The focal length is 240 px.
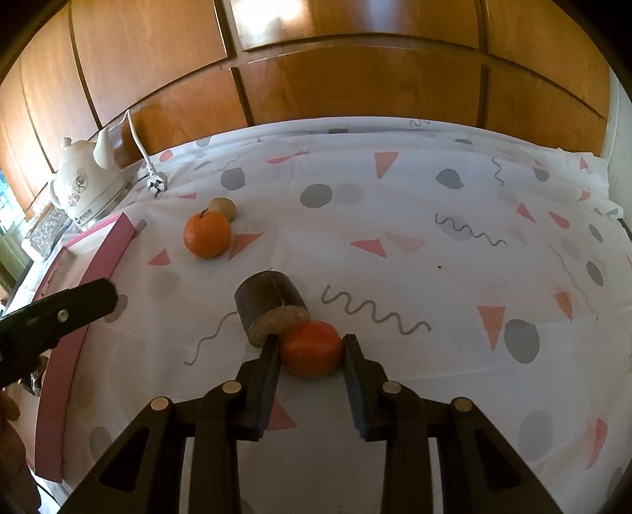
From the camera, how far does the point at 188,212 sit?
0.751 feet

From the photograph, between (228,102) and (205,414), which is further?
(228,102)

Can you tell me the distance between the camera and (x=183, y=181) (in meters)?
0.30

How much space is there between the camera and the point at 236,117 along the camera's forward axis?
1.093 ft

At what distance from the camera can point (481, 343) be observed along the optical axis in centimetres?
11.0

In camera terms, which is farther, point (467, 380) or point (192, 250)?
point (192, 250)

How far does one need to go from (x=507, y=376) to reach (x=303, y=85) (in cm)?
41.0

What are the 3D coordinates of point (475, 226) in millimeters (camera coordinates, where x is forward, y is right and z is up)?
(168, 139, 42)

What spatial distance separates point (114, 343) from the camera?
140mm

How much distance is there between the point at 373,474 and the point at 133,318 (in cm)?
19.2

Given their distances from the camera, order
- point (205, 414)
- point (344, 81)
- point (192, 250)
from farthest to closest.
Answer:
point (344, 81) > point (192, 250) > point (205, 414)

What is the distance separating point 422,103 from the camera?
0.889ft

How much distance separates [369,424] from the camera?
6.4cm

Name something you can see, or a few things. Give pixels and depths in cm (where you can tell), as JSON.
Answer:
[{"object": "white floral kettle", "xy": [85, 186]}, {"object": "carrot chunk", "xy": [312, 352], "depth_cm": 10.4}, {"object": "patterned tablecloth", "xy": [435, 257], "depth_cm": 15.5}, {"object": "stem", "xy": [203, 212], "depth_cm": 17.7}, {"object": "small tan fruit", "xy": [222, 208]}]

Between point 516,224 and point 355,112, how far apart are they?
27.7 cm

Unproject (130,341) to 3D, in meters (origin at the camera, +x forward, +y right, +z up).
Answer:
(0.140, -0.134, -0.049)

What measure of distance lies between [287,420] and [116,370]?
0.13m

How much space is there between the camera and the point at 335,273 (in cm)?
16.0
